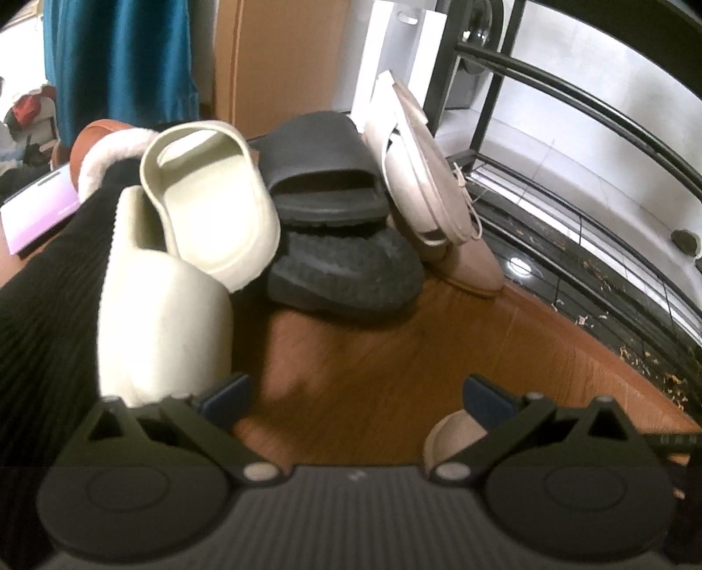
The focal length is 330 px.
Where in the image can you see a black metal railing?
[570, 101]

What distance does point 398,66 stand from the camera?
0.619 metres

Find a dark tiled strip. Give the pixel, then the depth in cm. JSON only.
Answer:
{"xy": [583, 263], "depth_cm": 48.9}

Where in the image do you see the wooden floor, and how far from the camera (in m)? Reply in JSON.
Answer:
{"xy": [395, 350], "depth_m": 0.286}

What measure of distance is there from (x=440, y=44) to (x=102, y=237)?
39.0 centimetres

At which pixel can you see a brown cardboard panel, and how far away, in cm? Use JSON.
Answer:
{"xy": [285, 57], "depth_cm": 50.2}

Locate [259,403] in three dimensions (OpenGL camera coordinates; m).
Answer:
(-0.073, -0.079, -0.229)

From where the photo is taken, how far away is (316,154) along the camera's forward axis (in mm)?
255

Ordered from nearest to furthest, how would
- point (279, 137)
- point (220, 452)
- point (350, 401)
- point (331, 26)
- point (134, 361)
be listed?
point (220, 452), point (134, 361), point (350, 401), point (279, 137), point (331, 26)

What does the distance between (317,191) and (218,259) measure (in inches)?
4.19

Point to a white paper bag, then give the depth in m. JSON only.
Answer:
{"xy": [395, 57], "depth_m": 0.600}

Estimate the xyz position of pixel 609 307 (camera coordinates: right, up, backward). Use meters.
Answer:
(0.397, -0.014, -0.395)

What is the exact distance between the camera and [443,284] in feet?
1.189

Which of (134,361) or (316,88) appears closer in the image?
(134,361)

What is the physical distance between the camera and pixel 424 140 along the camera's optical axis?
0.256 m

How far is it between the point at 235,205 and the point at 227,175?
5.0 cm

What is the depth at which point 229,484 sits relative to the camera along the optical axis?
53mm

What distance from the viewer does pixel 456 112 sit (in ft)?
4.021

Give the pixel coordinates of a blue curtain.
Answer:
(118,61)

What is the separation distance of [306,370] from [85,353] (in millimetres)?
172

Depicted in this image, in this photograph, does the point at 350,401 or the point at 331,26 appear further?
the point at 331,26

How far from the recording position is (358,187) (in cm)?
27.0

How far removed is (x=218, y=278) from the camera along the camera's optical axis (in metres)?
0.192
